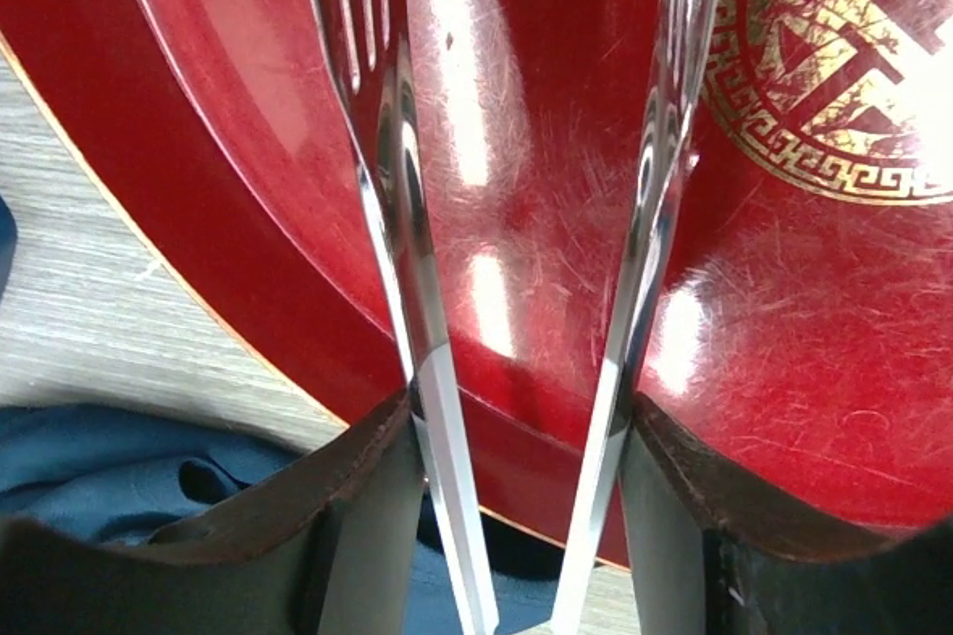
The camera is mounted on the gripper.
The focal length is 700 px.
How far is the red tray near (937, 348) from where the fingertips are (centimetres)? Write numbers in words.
nine centimetres
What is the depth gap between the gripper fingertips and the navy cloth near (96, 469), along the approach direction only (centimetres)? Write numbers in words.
four centimetres
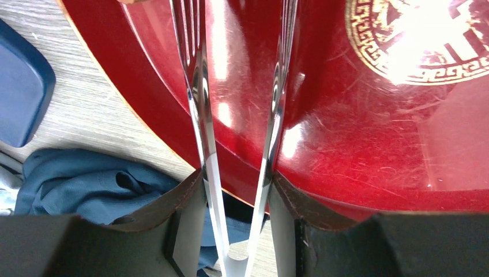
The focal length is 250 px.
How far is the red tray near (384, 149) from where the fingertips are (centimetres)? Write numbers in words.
nine centimetres
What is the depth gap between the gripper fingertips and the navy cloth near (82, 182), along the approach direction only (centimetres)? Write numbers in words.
four centimetres
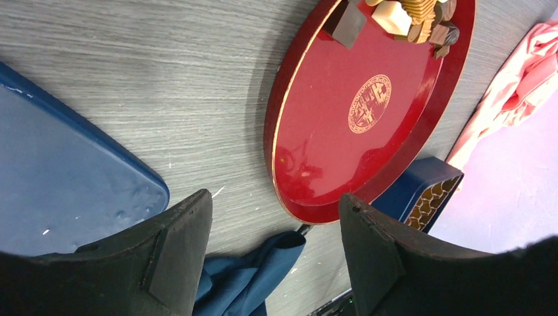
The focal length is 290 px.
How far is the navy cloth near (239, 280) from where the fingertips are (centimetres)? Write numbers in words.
nineteen centimetres
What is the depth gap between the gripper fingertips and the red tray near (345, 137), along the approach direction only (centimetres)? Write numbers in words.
fifteen centimetres
